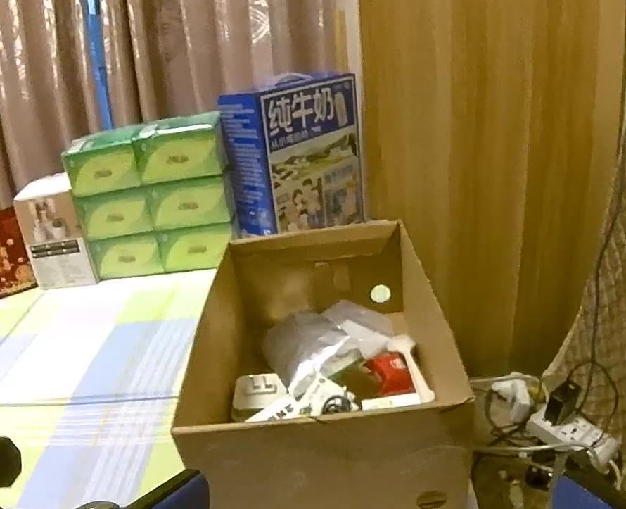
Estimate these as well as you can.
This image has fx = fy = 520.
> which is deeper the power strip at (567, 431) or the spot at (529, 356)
The spot at (529, 356), by depth.
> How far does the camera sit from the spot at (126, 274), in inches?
Its depth is about 35 inches.
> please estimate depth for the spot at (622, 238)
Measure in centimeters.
Looks like 83 centimeters.
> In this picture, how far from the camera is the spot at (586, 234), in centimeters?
100 centimeters.
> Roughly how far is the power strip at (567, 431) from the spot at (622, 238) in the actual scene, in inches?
They're about 14 inches apart.
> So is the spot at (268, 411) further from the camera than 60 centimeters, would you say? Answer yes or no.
No.
